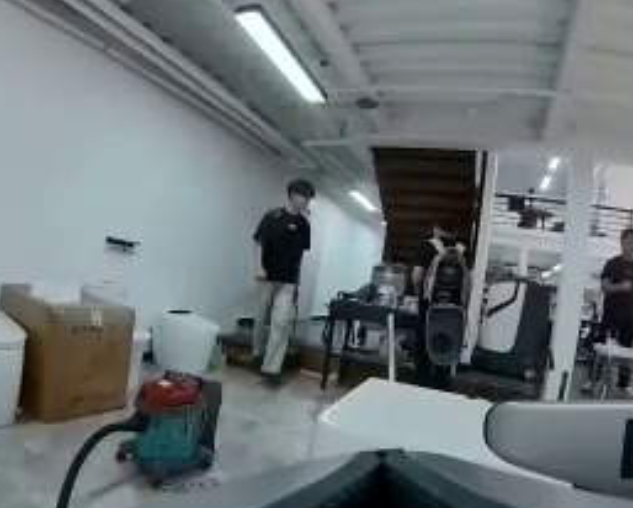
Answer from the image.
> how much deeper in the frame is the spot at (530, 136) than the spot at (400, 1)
1.07 meters.
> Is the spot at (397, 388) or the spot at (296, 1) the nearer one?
The spot at (397, 388).
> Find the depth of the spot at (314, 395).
3.18 meters.
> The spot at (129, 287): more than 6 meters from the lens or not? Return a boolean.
False
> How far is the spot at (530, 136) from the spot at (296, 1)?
2.59 meters.
